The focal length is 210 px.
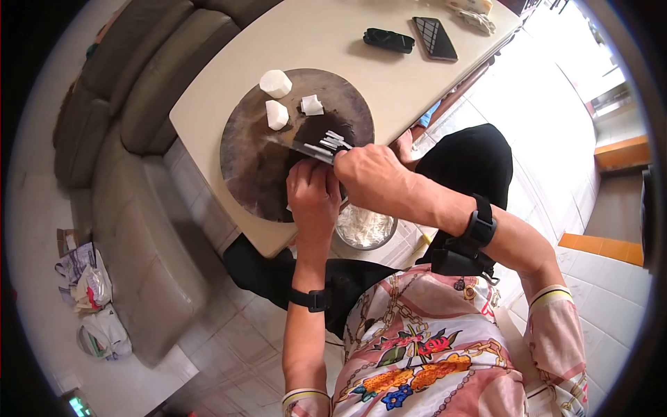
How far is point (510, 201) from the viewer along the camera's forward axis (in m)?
0.714

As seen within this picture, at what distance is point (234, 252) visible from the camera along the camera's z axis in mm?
439

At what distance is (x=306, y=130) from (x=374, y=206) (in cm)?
21.6

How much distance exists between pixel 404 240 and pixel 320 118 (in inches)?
25.16

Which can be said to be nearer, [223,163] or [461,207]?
[461,207]

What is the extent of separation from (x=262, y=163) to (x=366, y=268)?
1.039 ft

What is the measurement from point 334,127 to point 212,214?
97.9cm

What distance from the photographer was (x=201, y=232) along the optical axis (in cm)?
94.9

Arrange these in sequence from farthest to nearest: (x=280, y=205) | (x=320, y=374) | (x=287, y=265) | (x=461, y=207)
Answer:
(x=287, y=265) > (x=280, y=205) > (x=320, y=374) > (x=461, y=207)

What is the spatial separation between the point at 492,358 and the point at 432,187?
20.0 centimetres

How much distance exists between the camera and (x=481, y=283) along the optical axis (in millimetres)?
315

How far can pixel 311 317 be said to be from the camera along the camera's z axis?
310 mm

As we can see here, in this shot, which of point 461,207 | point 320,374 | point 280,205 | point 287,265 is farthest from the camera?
point 287,265

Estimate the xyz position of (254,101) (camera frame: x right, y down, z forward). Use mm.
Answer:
(-160, -246, 375)

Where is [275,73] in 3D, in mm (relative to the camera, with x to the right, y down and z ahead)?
(-108, -279, 326)

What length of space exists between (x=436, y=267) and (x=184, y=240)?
100.5 centimetres

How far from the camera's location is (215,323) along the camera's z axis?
105.2cm

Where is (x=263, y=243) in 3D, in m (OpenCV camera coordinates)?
(-0.144, 0.050, 0.432)

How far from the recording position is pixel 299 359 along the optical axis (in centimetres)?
27.9

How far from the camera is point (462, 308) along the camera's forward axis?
0.263 metres

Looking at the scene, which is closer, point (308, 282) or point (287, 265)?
point (308, 282)

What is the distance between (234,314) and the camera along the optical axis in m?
1.016

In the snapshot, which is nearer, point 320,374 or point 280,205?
point 320,374
